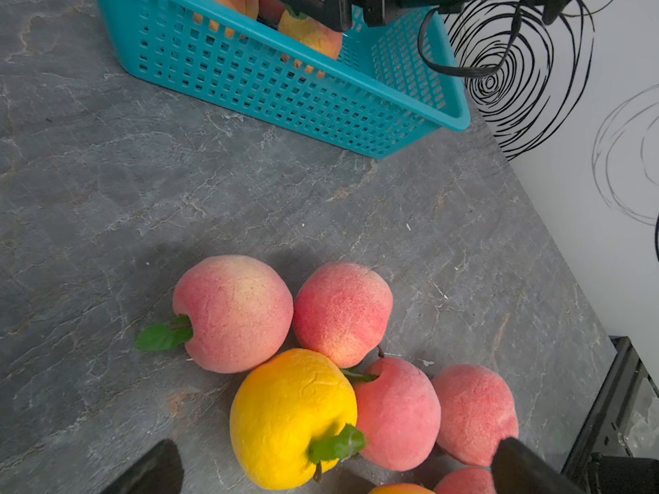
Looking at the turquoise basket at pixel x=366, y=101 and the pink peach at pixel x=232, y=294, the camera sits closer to the pink peach.
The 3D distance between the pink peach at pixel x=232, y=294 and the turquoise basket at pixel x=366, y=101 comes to 21 cm.
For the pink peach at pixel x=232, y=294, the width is 6 cm.
